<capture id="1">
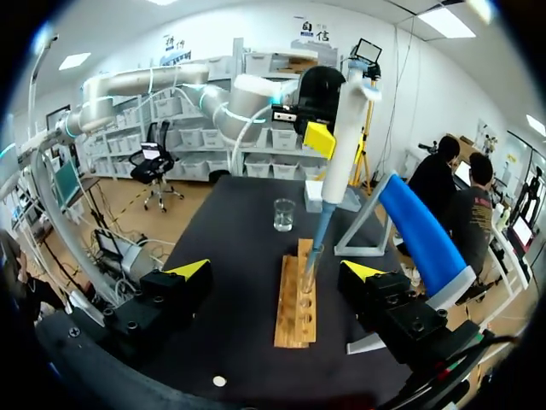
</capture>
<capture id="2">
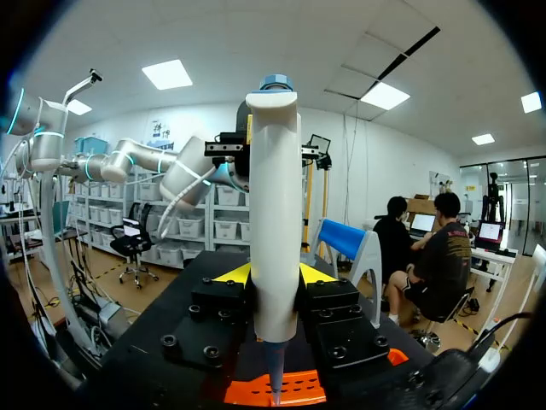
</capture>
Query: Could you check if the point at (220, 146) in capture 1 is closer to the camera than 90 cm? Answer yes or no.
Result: No
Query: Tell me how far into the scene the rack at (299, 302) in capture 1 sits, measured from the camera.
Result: 28.0 cm
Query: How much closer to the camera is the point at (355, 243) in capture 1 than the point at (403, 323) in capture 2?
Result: 53.8 cm
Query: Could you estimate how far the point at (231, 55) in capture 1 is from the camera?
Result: 141.7 cm
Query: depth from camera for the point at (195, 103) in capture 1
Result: 52.0 cm
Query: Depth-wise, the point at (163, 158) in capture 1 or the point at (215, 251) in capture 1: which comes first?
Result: The point at (215, 251) in capture 1
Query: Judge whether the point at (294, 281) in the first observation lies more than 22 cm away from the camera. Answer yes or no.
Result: Yes
